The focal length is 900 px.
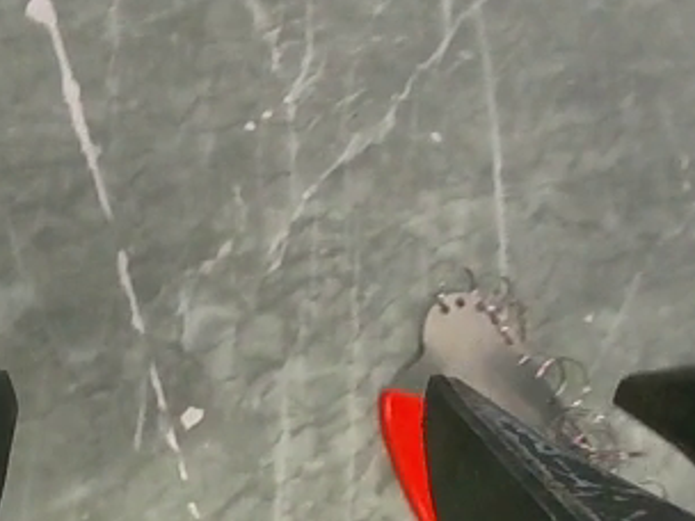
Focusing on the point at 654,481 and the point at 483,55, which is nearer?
the point at 654,481

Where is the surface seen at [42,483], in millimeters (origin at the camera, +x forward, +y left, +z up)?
(271, 96, -70)

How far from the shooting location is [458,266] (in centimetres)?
39.1

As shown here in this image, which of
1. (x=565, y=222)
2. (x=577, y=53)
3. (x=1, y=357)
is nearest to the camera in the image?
(x=1, y=357)

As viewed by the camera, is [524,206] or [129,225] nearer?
[129,225]

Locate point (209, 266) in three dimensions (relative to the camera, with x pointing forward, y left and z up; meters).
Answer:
(0.328, 0.051, -0.002)

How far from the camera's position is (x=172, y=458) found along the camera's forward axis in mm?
296

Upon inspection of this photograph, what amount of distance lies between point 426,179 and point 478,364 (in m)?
0.08

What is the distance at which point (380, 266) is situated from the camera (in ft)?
1.21

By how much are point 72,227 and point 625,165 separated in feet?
0.96

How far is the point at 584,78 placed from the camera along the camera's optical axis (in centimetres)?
47.9

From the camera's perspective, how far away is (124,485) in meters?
0.28

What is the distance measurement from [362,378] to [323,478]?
0.04 m

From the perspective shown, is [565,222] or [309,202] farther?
[565,222]

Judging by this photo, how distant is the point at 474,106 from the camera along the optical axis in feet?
1.41

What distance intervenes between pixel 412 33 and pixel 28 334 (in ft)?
0.77

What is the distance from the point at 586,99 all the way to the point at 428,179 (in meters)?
0.12

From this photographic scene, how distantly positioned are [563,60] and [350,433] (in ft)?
0.80

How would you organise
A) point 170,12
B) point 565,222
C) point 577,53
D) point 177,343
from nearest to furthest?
point 177,343 → point 170,12 → point 565,222 → point 577,53

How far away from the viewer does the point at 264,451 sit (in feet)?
1.03

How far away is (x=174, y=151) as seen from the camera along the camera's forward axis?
33.7 centimetres

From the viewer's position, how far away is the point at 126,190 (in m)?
0.32

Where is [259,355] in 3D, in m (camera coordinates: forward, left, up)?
(0.326, 0.033, -0.035)
